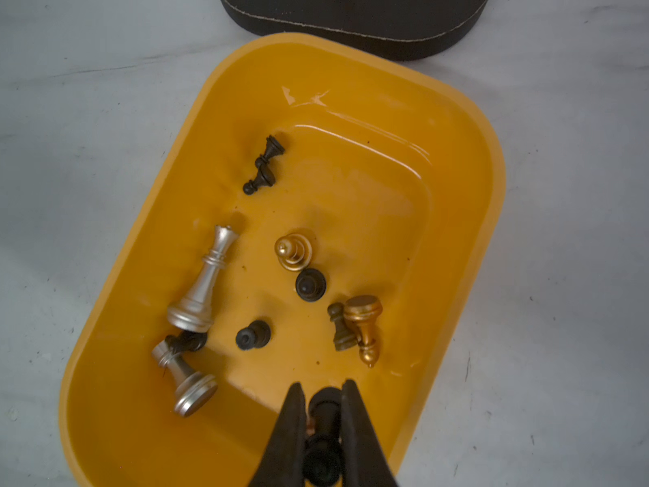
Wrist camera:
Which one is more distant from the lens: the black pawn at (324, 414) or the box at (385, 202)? box
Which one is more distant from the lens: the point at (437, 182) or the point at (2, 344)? point at (2, 344)
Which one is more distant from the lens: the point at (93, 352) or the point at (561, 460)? point at (561, 460)
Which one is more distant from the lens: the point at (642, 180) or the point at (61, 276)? point at (61, 276)
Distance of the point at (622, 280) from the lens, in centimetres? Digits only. 17.3
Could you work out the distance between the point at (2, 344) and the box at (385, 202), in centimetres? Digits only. 31.6
